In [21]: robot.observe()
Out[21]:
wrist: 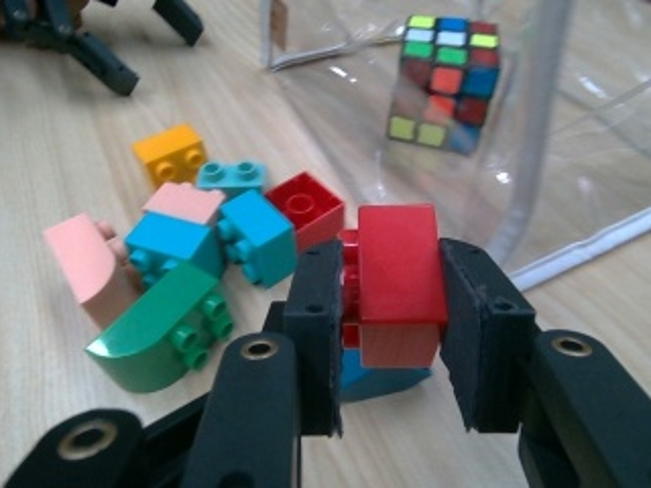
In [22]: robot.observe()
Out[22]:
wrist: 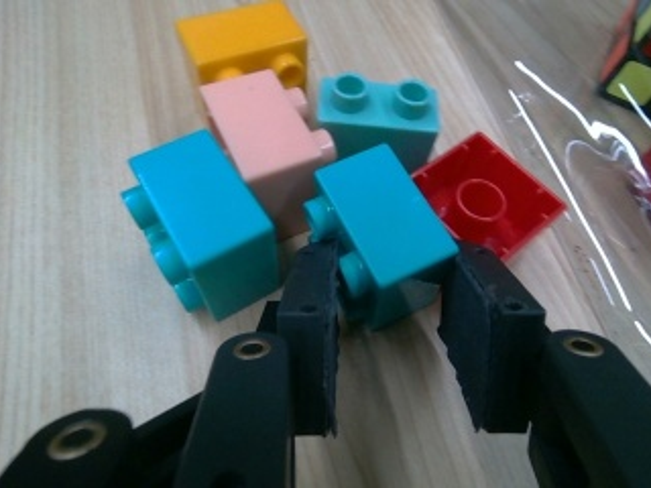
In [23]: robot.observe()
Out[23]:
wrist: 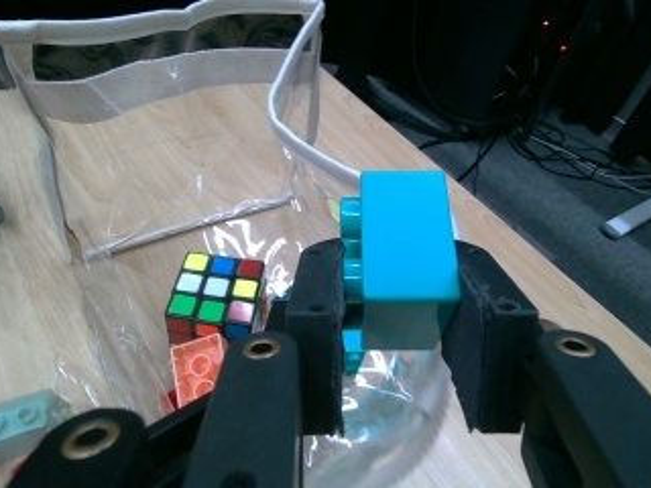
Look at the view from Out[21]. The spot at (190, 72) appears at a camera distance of 34 cm.
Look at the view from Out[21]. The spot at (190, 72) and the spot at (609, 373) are 35 cm apart.
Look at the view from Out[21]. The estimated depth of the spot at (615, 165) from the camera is 26 cm.
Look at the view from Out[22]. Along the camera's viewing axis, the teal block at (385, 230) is 8 cm out.
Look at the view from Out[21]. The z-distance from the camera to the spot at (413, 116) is 26 cm.
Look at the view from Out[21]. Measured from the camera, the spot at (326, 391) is 7 cm away.
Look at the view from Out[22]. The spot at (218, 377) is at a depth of 6 cm.
